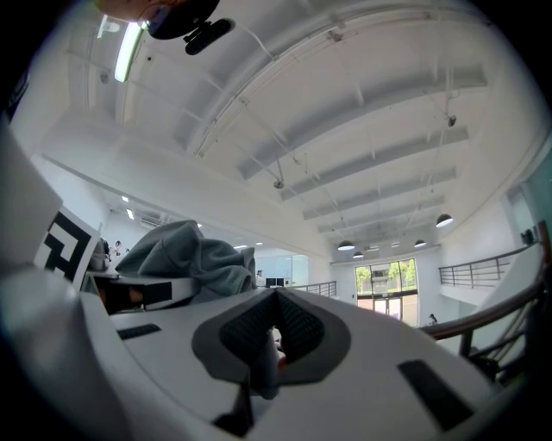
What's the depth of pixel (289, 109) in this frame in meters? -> 1.64 m.
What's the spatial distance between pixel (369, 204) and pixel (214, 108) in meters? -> 4.81 m.
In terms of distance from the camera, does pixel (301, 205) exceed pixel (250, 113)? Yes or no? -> Yes.
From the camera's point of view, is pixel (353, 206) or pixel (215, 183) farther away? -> Pixel (353, 206).
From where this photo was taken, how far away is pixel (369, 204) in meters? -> 3.83 m.
